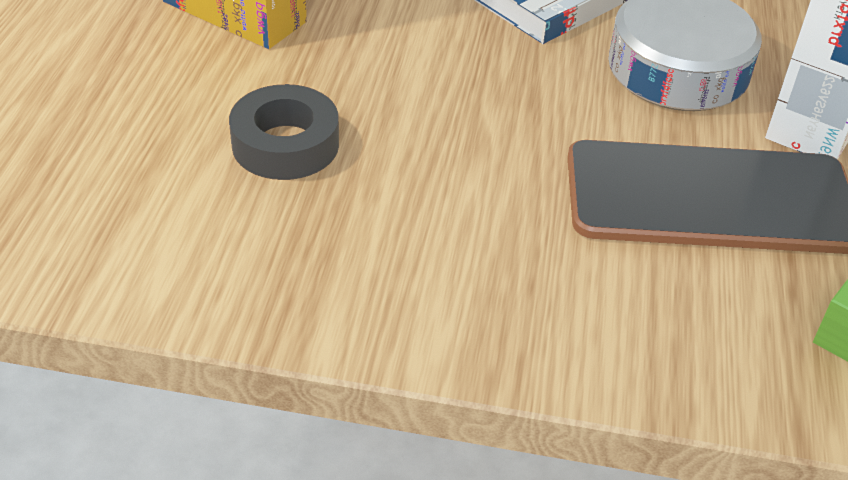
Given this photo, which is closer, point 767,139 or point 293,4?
point 767,139

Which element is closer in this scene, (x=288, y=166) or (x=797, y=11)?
(x=288, y=166)

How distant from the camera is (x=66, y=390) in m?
1.55

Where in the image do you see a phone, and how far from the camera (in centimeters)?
[708,196], 58.1 centimeters

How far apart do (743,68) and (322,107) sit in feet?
0.79

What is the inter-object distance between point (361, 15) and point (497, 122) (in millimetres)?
131

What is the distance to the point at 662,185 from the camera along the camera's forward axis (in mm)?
586

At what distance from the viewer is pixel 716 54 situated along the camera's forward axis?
0.63 meters

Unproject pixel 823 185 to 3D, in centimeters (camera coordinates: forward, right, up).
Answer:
(59.1, 21.2, 2.9)

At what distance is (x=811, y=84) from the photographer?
593 mm

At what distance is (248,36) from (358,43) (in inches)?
2.63

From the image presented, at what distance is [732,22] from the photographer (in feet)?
2.13

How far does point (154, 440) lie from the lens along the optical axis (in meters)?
1.50

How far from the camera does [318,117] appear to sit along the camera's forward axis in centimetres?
59.7

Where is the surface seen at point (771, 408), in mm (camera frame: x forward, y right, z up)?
(495, 155, -75)

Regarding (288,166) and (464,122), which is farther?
(464,122)

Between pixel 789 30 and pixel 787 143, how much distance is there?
0.12m

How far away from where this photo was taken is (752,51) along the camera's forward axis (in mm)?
633
